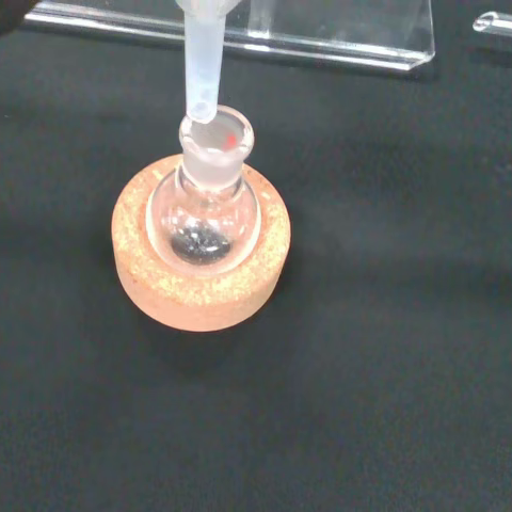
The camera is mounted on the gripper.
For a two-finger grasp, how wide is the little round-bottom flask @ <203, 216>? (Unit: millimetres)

43 mm

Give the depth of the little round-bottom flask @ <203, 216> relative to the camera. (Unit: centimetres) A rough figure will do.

27 cm

